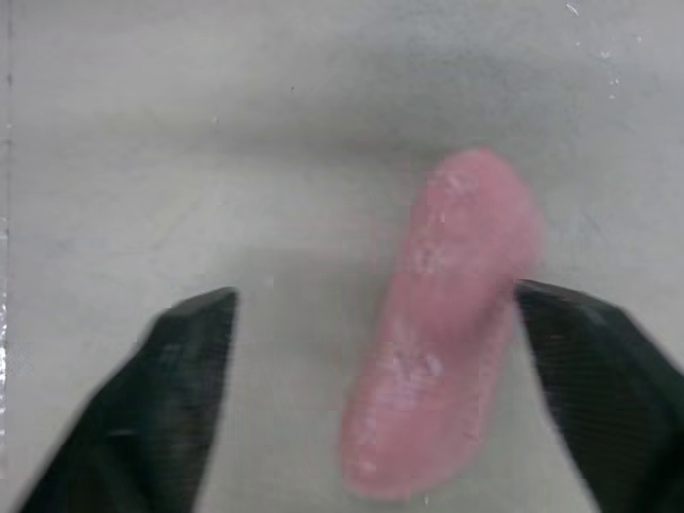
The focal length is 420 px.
Find the depth of the soap at x=444, y=322. Answer in millimetres.
About 95 millimetres.
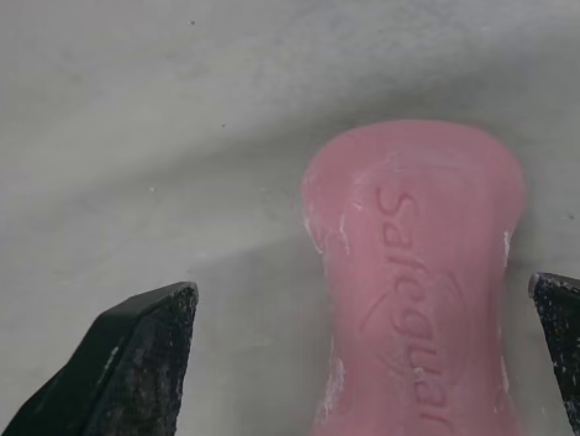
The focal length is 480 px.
Find the depth of the pink soap bar at x=423, y=335. Answer in millimetres.
About 86 millimetres.
